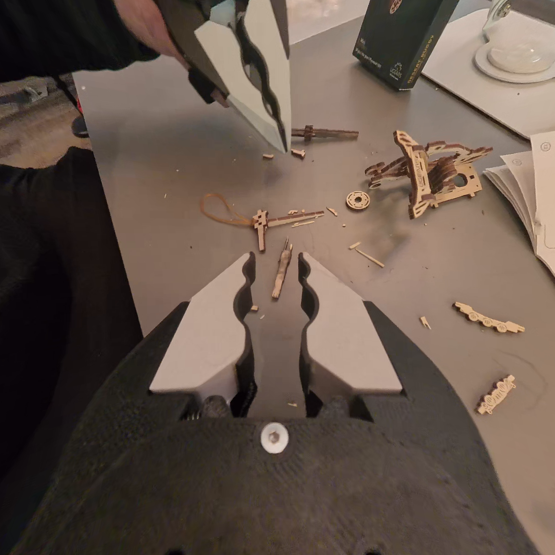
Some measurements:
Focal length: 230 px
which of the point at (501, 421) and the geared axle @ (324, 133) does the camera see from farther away geared axle @ (324, 133)
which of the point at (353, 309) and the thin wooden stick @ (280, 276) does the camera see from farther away thin wooden stick @ (280, 276)
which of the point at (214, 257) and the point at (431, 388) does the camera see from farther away point at (214, 257)
